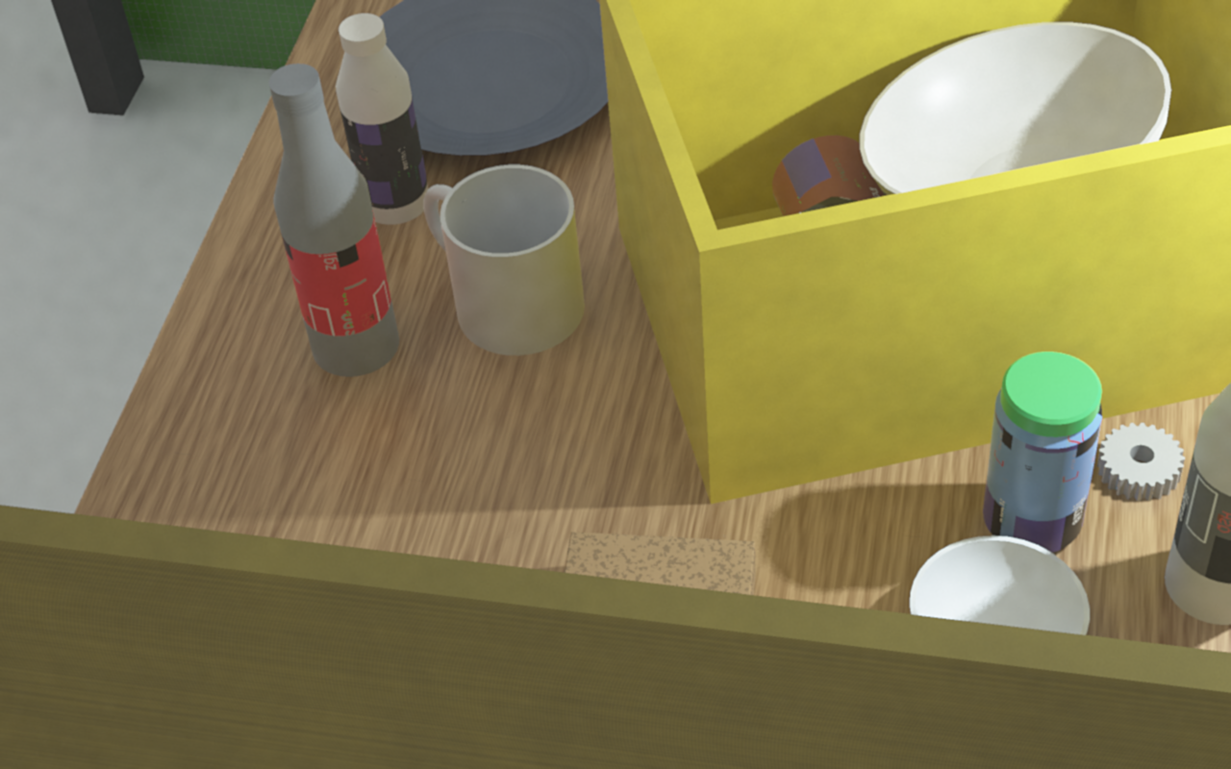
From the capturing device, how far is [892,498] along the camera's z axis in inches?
48.99

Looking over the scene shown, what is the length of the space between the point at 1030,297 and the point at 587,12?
1.730ft

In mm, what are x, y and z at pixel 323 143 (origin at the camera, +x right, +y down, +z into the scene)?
(-178, -147, 1216)

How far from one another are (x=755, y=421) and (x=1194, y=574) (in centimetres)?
26.9

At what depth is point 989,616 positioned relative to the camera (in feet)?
3.86

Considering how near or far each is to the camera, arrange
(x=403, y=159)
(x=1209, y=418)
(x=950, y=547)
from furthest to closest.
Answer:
(x=403, y=159), (x=950, y=547), (x=1209, y=418)

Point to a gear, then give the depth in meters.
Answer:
(1135,473), 1.226 meters

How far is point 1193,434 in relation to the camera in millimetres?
1263

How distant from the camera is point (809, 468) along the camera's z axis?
1247mm

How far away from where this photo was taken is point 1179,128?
133.1 cm

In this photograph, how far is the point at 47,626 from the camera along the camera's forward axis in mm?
962

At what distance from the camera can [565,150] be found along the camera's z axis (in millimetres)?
1484

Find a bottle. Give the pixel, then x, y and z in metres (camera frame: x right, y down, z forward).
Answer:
(380, 121), at (-0.161, -0.180, 1.370)

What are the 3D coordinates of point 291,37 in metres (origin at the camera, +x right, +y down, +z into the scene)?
(-0.463, -0.496, 2.857)

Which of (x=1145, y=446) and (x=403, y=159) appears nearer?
(x=1145, y=446)

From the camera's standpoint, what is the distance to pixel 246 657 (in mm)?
947

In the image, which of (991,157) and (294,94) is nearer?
(294,94)

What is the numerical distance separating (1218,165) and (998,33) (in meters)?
0.24

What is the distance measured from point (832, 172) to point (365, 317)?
31.8 centimetres
